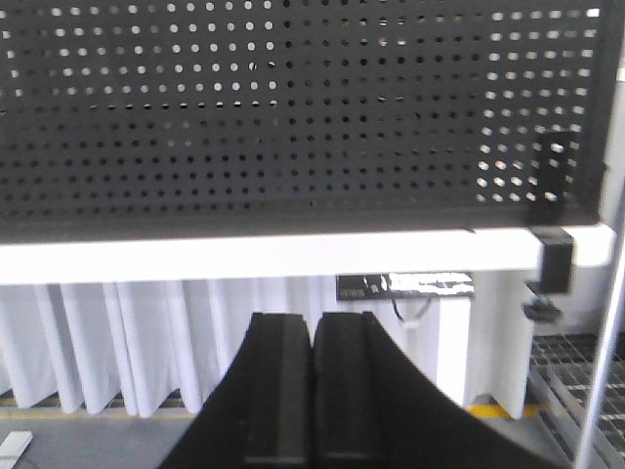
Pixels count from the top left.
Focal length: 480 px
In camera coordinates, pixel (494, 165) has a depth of 458 millimetres.
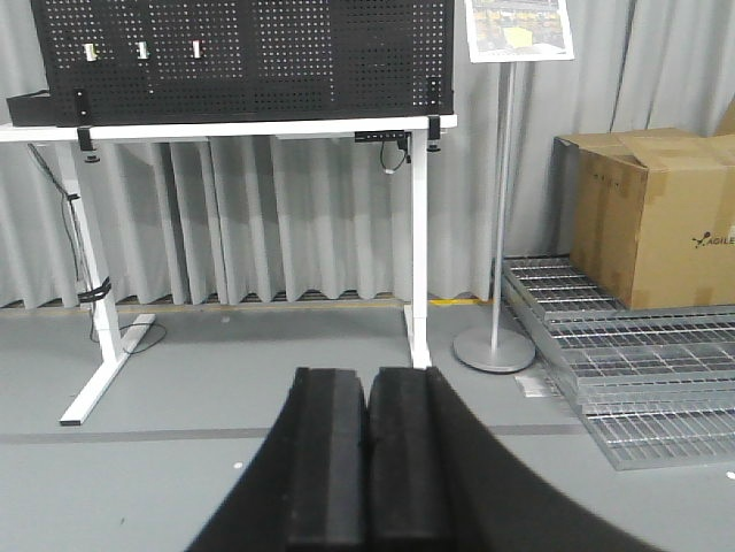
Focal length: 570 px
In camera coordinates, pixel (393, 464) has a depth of 89 millimetres.
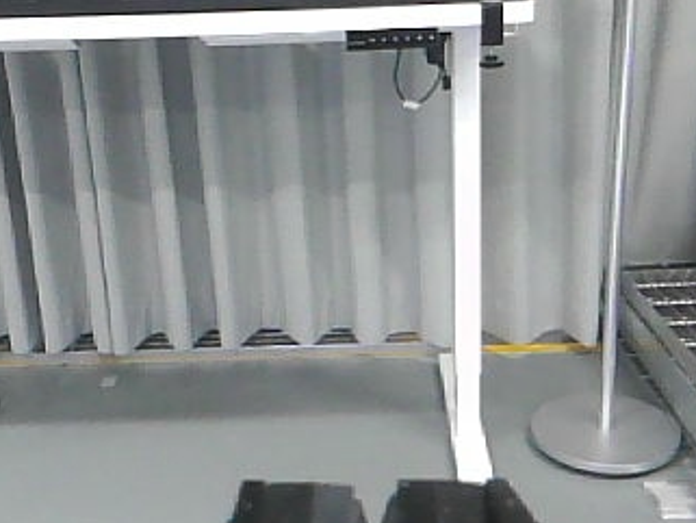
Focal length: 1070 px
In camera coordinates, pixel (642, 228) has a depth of 2510 millimetres.
